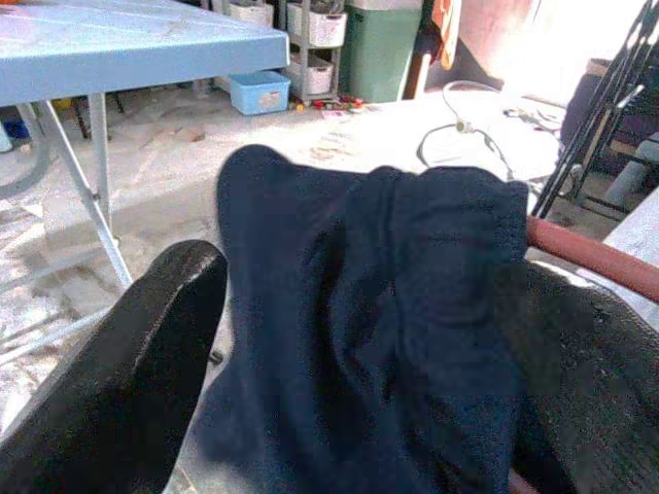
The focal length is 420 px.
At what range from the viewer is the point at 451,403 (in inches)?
4.42

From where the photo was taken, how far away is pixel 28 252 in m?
1.172

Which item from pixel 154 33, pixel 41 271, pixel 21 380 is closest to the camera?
pixel 154 33

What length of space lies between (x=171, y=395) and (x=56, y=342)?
110.8cm

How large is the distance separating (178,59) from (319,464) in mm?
506

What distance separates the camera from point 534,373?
0.082 metres

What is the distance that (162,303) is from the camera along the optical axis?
7.0 centimetres

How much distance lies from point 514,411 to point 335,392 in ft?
0.174

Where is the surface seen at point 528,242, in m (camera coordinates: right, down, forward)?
(0.053, -0.001, 0.116)

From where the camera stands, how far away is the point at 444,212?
113 millimetres

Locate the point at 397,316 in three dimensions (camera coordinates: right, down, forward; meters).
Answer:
(0.018, 0.020, 0.122)

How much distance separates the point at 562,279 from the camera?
0.083 m

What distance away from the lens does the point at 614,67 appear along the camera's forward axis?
42.82 inches

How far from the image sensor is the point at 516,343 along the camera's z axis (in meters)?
0.089

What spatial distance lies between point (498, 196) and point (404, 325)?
0.144 ft

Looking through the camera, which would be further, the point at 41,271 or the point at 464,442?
the point at 41,271

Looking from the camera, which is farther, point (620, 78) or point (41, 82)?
point (620, 78)

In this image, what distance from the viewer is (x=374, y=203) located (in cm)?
12.5

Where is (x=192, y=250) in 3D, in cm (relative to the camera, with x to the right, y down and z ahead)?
(-3.2, 0.1, 9.3)

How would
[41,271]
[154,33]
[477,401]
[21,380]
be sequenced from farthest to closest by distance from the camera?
[41,271] > [21,380] > [154,33] > [477,401]

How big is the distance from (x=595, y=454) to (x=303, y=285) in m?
0.087

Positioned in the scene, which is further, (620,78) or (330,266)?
(620,78)
